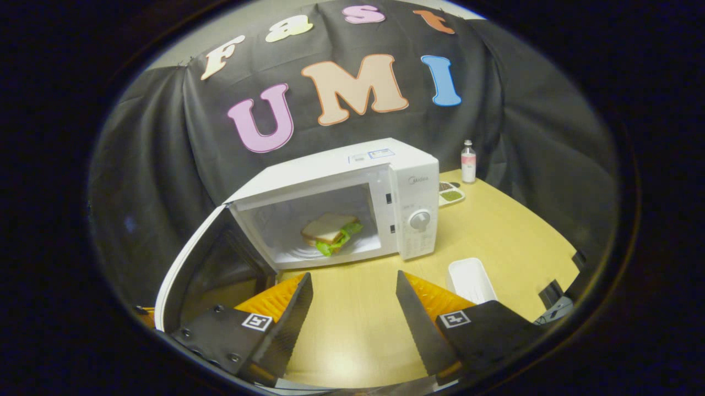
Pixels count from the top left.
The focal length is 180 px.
Is the microwave at x=352, y=170 more than 0.48 meters from where the picture was taken?
Answer: no
how about the sandwich at x=329, y=233, is it farther than 0.2 meters from the camera
Answer: yes
Estimate the camera's range to the surface at x=236, y=91. I need it in m.
Answer: about 0.484 meters
which one is more distant the surface at x=478, y=308 or the surface at x=255, y=270
Answer: the surface at x=255, y=270
